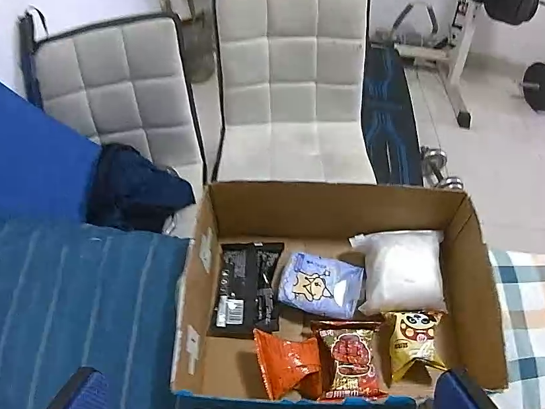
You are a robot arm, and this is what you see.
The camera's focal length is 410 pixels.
If this picture were rotated 90 degrees counterclockwise, which of the black pack at (243, 285) or the orange pack at (287, 365) would be further left? Answer: the black pack
Is it true that the white bag at (403, 270) is anywhere but the left half of the image? Answer: yes
Compared with panning left, does panning the camera right carry less or more chance of the cardboard box at (482, 292) blocking the middle of the view? Answer: more
Which vertical rule-of-thirds line is the cardboard box at (482, 292) farther from: right or left? Answer: left
